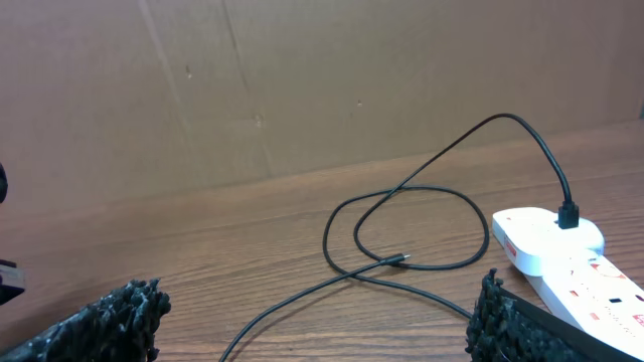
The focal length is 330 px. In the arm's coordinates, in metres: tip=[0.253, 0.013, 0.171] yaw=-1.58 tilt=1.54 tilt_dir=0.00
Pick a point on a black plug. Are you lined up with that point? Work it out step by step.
Black plug: at (569, 209)
Going straight down, the gripper lands: below the picture
Gap right in the picture ≈ 0.192 m
Gap up in the picture ≈ 0.164 m
Picture right, in the arm's axes = (cos(yaw), sin(yaw)) = (cos(-1.58), sin(-1.58)) = (-0.009, -1.000)
Picture up, in the arm's axes = (-sin(yaw), cos(yaw)) = (1.000, -0.009)
Move = gap right * picture right + gap up * picture up = 0.192 * (-0.009, -1.000) + 0.164 * (1.000, -0.009) = (0.162, -0.193) m
Target = tip + move = (0.253, 0.013) + (0.162, -0.193) = (0.415, -0.180) m
Length of the move = sqrt(0.162^2 + (-0.193)^2) = 0.252 m
Lined up (within 0.02 m)? 0.252 >= 0.02, so no
